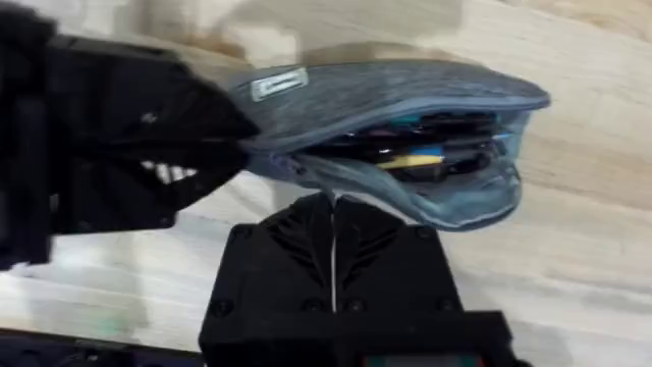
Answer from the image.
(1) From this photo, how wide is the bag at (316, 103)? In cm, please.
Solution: 8.9 centimeters, roughly.
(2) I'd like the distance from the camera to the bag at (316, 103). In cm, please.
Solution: The depth is 22.8 centimeters.
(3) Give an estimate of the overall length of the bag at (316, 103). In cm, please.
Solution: My estimate is 21.3 centimeters.
